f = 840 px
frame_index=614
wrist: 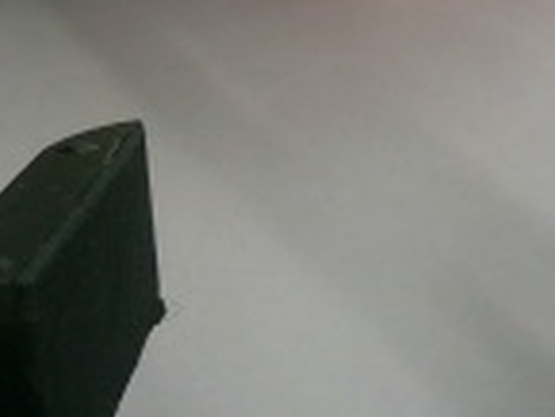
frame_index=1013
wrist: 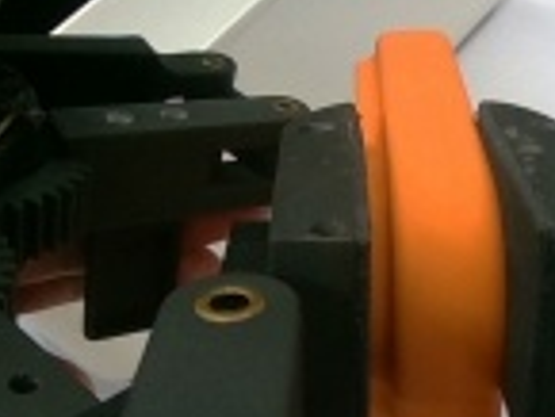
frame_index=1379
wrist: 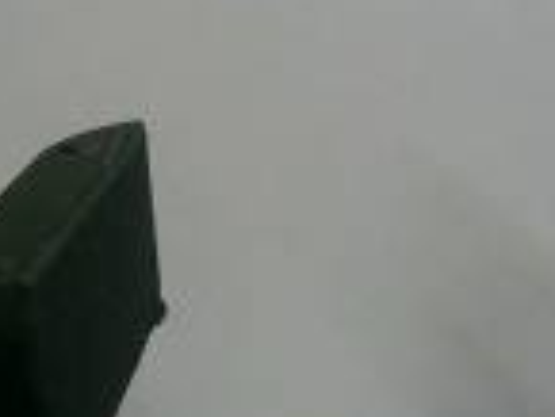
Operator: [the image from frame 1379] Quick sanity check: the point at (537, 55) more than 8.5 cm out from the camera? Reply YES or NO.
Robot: YES
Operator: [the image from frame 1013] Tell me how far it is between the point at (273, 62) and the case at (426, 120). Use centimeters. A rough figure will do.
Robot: 22 cm
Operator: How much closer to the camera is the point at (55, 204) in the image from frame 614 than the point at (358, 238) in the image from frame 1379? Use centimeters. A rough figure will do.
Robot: 11 cm
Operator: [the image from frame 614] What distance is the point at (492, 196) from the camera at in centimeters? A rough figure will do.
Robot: 17 cm
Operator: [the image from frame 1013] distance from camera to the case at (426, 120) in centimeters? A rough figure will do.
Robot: 10 cm
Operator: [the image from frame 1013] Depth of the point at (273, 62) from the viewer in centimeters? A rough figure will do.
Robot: 32 cm
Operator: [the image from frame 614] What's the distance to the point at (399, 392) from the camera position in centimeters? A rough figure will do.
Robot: 16 cm
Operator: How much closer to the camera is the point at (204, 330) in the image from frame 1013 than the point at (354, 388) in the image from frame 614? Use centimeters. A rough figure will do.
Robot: 9 cm
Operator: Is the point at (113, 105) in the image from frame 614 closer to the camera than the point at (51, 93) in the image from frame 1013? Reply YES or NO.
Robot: NO
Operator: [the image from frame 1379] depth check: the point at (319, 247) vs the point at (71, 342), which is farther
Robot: the point at (319, 247)
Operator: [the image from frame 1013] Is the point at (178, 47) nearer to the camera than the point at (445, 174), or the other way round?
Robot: the point at (445, 174)
